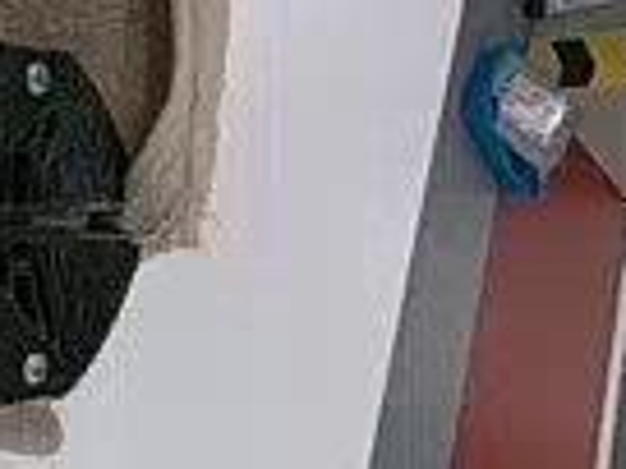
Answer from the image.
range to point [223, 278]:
33.6 cm
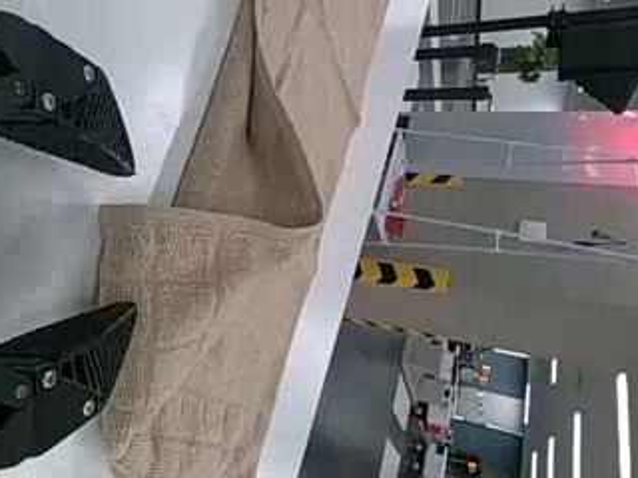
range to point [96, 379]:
15.9 cm
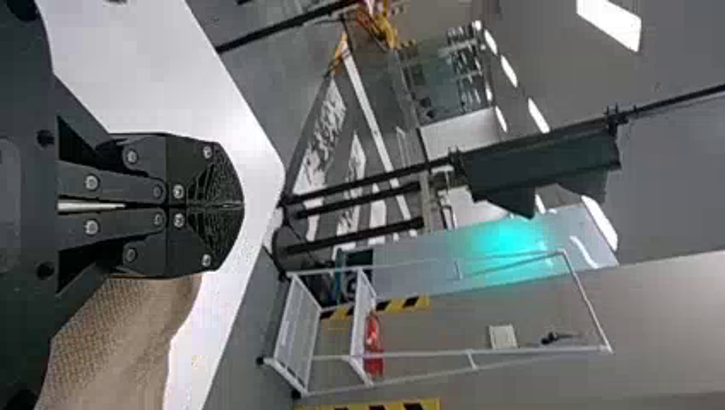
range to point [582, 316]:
186.5 cm
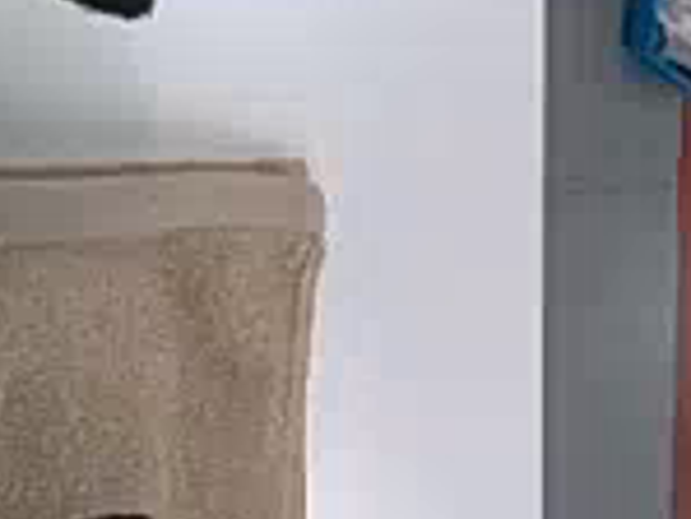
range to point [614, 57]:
182.6 cm
